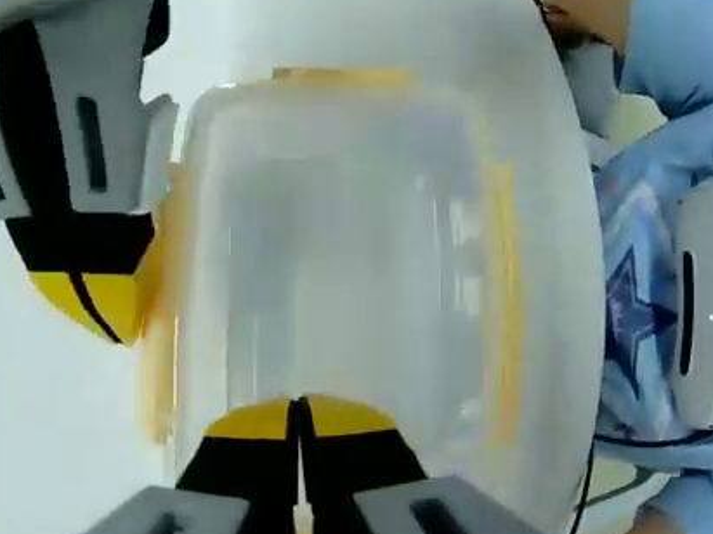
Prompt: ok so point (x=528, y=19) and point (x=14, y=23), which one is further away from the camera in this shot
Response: Point (x=528, y=19)

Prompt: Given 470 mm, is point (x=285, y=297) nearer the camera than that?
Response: Yes

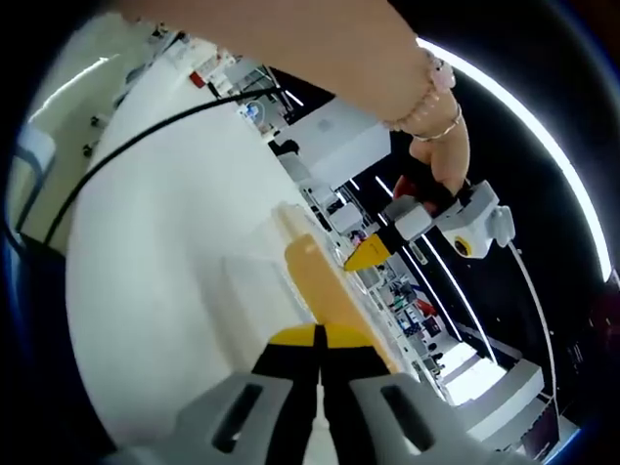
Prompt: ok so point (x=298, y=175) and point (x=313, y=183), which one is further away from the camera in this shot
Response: Point (x=313, y=183)

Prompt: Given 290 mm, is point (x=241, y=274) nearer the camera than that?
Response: Yes

